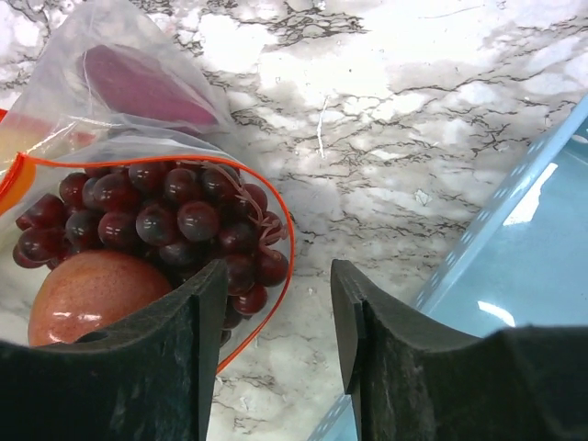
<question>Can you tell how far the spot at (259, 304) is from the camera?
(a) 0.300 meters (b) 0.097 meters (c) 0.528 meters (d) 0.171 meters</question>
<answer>d</answer>
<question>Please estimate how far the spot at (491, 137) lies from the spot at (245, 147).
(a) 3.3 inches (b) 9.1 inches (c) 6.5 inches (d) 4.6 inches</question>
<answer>c</answer>
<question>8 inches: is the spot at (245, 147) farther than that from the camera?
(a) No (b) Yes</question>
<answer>b</answer>
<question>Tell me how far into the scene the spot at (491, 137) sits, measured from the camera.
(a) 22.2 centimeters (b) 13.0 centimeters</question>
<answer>a</answer>
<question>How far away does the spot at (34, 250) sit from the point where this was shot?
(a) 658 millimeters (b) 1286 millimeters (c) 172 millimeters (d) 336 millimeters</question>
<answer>c</answer>
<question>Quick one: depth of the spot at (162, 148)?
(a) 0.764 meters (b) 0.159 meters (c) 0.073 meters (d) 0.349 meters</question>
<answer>b</answer>
